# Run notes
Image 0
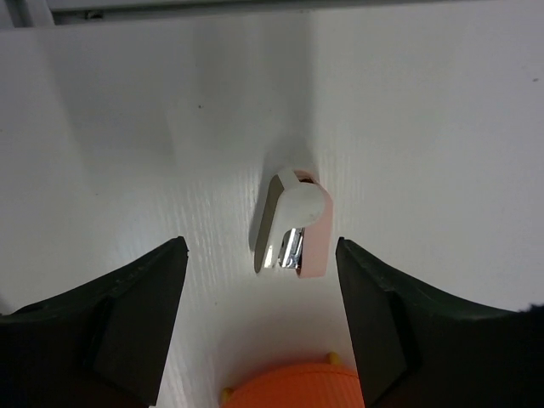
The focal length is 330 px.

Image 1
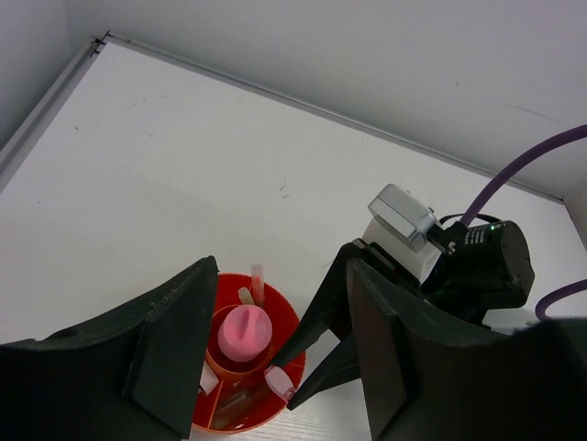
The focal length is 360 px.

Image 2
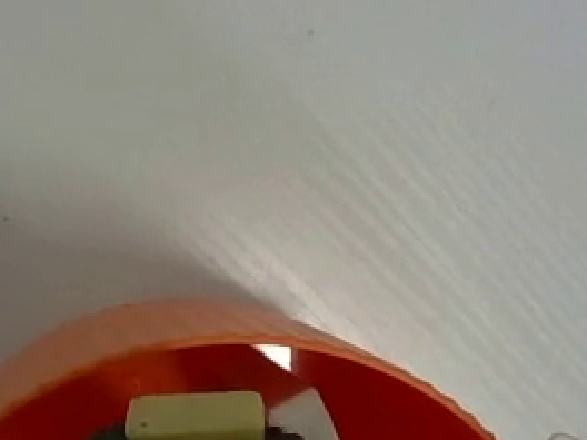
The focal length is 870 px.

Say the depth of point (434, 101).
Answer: Roughly 27.0 cm.
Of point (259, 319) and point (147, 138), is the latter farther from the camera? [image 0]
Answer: No.
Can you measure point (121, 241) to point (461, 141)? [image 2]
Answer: Roughly 10.7 cm.
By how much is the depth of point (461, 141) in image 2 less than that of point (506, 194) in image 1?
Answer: 57.4 cm.
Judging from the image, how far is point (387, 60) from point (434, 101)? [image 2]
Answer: Roughly 1.9 cm.
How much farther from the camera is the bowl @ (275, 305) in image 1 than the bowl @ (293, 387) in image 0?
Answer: 16.2 cm.
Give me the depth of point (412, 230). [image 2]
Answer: Roughly 26.8 cm.
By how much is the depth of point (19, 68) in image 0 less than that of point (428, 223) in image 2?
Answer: 11.5 cm.
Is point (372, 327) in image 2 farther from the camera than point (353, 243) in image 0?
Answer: Yes.
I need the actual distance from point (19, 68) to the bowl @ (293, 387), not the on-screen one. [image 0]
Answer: Roughly 24.1 cm.
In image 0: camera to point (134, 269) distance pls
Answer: Roughly 10.5 cm.
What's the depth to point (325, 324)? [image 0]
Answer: Roughly 24.9 cm.
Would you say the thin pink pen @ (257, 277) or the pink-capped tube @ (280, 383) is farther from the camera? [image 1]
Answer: The thin pink pen.
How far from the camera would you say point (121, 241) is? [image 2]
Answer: Roughly 24.5 cm.
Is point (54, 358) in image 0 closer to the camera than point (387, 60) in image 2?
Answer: Yes.
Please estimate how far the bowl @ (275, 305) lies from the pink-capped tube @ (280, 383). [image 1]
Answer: Roughly 13.3 cm.
